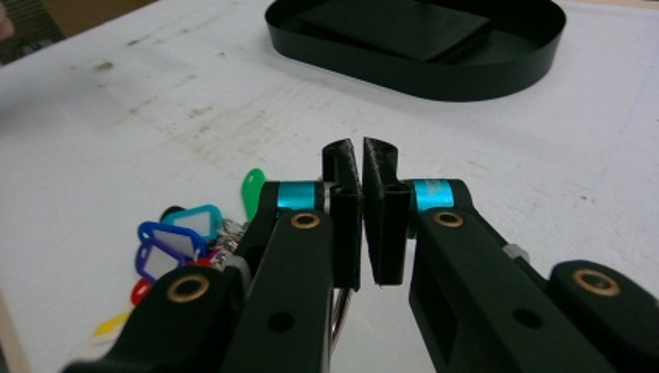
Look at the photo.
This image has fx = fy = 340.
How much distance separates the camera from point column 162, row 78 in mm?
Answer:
About 365 mm
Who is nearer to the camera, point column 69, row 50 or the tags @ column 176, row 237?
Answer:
The tags @ column 176, row 237
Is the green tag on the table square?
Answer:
No, the green tag is rounded, not square.
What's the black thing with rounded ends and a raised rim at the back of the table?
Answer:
It's an oval tray.
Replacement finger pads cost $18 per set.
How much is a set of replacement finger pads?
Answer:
A set of replacement finger pads costs $18.
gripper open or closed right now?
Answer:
Nearly closed
